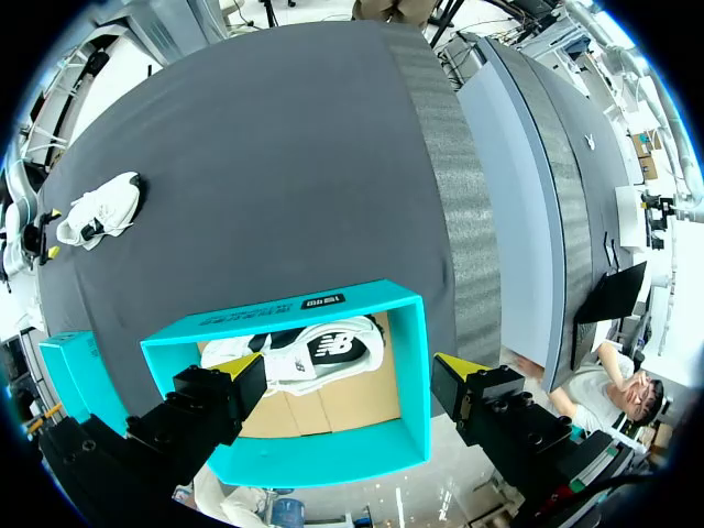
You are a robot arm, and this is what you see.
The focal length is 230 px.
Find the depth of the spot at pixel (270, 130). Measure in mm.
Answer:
337
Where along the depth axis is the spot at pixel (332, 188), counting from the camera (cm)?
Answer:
35.8
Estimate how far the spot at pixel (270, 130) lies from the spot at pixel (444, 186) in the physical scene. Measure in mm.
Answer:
330
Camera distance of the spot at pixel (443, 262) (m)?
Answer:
0.391
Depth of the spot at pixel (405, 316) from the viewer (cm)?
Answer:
29.2
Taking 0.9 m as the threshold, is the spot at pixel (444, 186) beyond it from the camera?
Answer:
no
